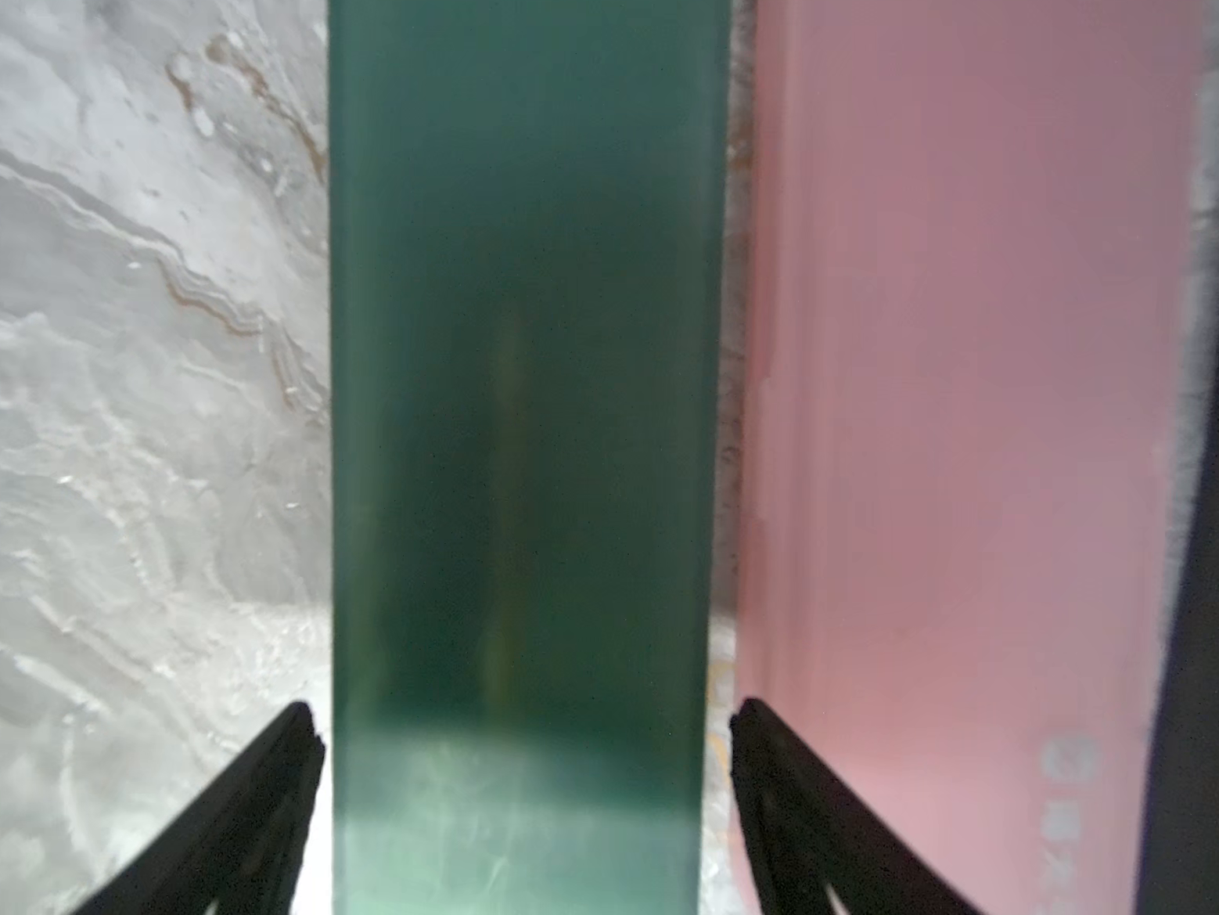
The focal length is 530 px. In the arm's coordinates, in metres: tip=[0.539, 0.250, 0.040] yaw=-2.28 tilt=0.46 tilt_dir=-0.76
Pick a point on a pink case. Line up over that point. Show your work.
Pink case: pixel (961, 383)
Going straight down, the gripper lands at: (534, 720)
Error right in the picture ≈ 0.091 m
Error up in the picture ≈ 0.063 m
Picture right, in the arm's axes = (cos(yaw), sin(yaw)) = (cos(-2.28), sin(-2.28)) = (-0.651, -0.759)
Picture up, in the arm's axes = (-sin(yaw), cos(yaw)) = (0.759, -0.651)
Move = error right × picture right + error up × picture up = 0.091 × (-0.651, -0.759) + 0.063 × (0.759, -0.651) = (-0.011, -0.110) m
Goal = tip + move = (0.539, 0.250) + (-0.011, -0.110) = (0.528, 0.140) m
Distance to move = √((-0.011)² + (-0.110)²) = 0.111 m
Lined up to begin with (within 0.02 m)? 0.111 ≥ 0.02, so no
